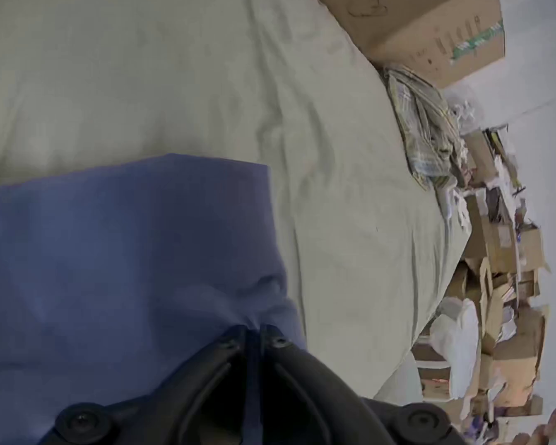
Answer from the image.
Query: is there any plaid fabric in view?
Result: Yes, there's a piece of plaid fabric toward the upper right.
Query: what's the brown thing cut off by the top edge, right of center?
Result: a cardboard box
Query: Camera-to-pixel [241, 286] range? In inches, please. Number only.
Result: 5.5
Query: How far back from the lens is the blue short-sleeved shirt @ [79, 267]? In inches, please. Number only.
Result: 3.4
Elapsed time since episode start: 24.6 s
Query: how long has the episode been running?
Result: 24.6 s
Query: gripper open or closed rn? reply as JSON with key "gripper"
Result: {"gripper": "closed"}
